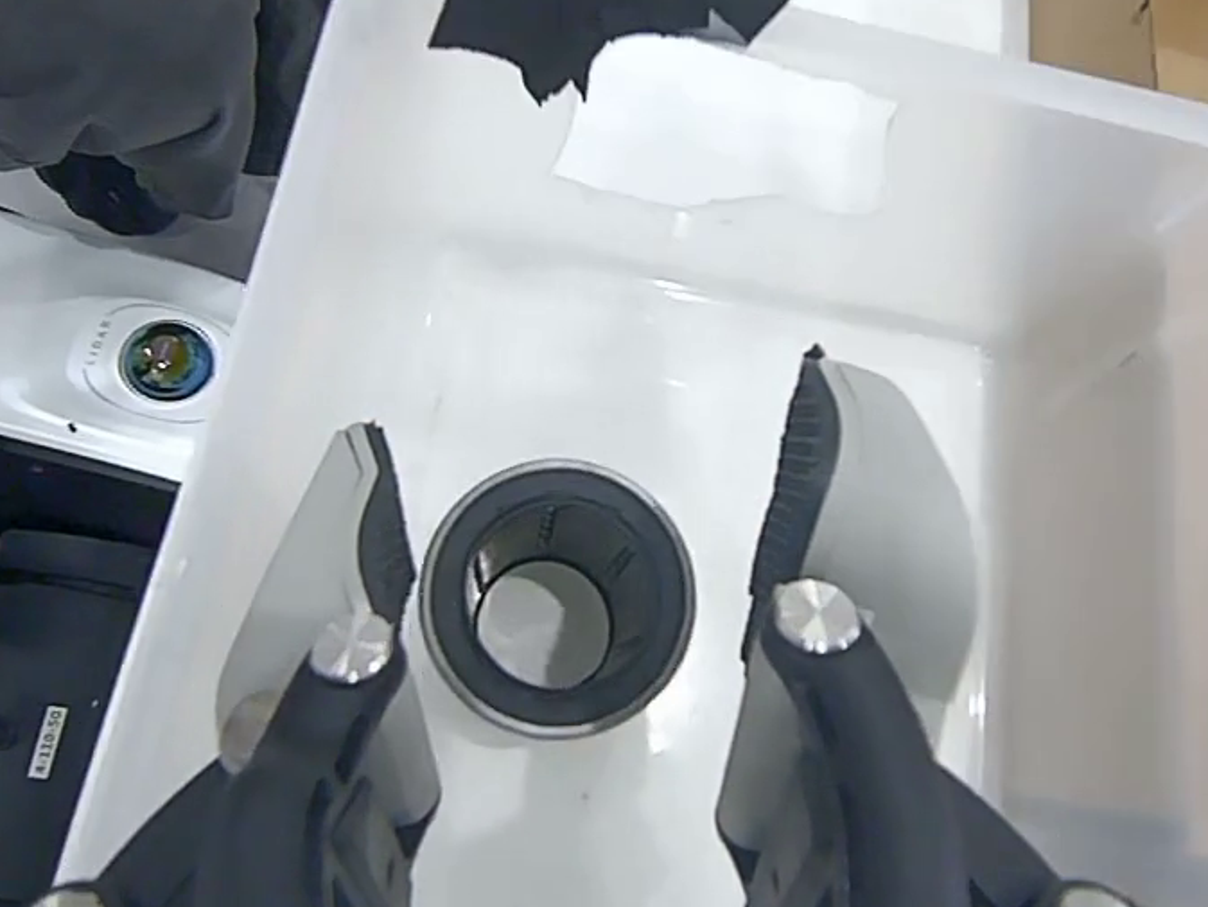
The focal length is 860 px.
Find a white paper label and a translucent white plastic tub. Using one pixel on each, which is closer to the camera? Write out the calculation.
White paper label: at (735, 133), depth ≈ 19.8 cm
Translucent white plastic tub: at (1120, 126), depth ≈ 17.5 cm
Comparison: 17.5 < 19.8
Answer: translucent white plastic tub
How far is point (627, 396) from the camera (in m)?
0.248
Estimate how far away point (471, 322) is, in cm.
25.0
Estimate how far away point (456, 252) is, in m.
0.254
